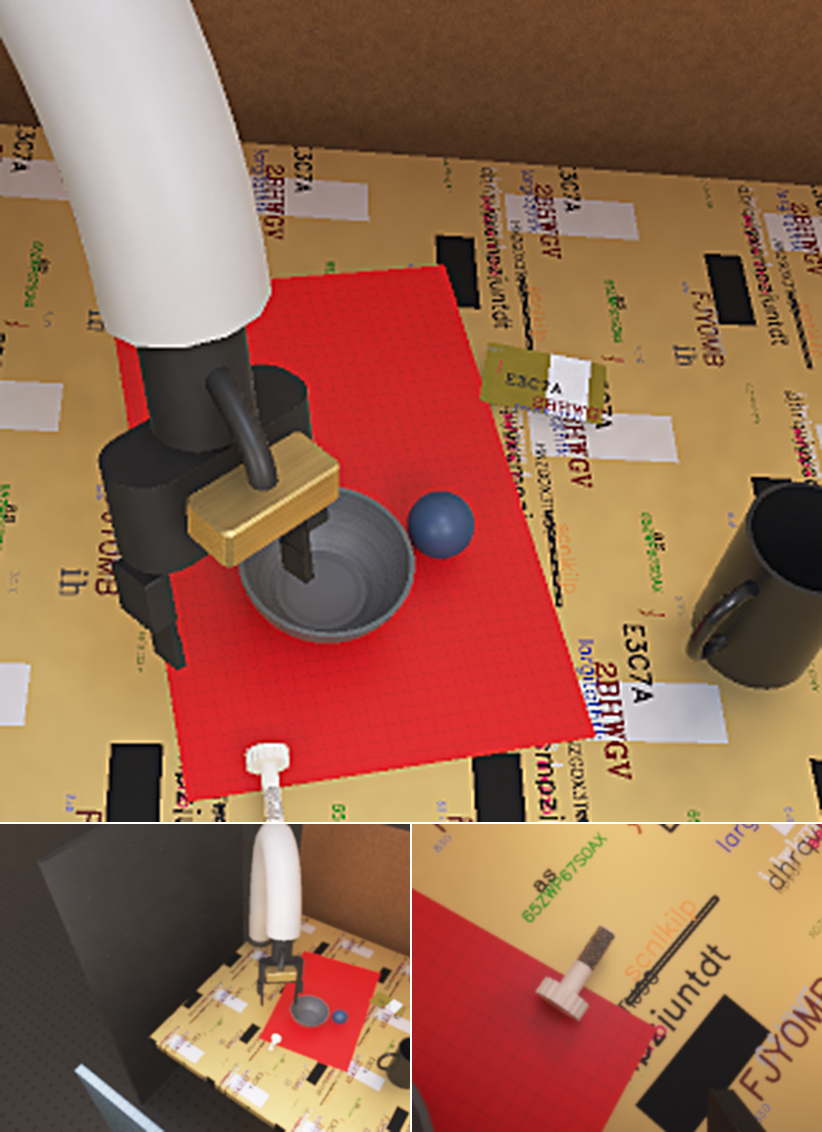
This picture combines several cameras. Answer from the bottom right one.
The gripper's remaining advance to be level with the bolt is 10 cm.
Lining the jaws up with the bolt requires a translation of 1 cm to the right and 2 cm up.
